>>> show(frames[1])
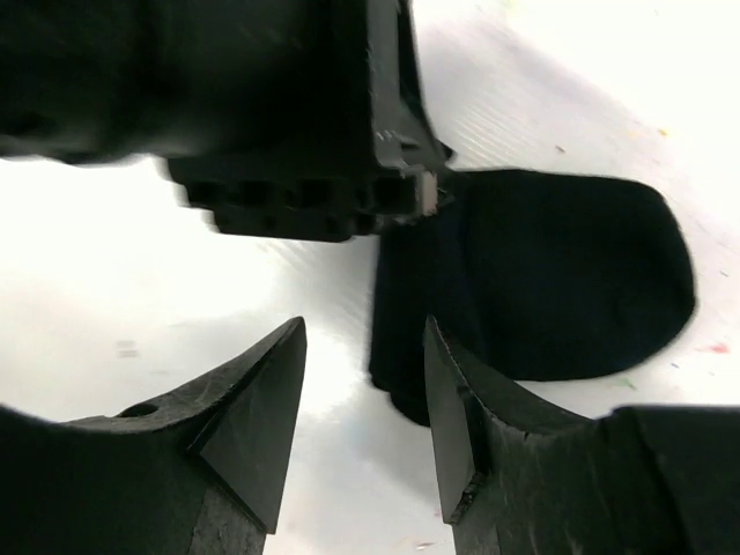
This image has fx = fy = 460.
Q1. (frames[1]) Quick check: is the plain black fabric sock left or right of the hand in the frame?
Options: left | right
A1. right

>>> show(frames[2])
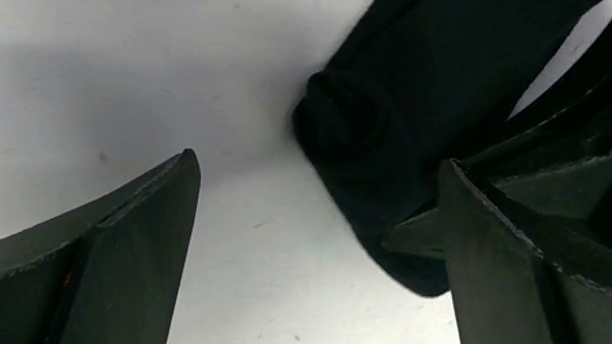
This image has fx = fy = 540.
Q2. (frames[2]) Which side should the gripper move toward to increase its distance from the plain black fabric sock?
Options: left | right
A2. left

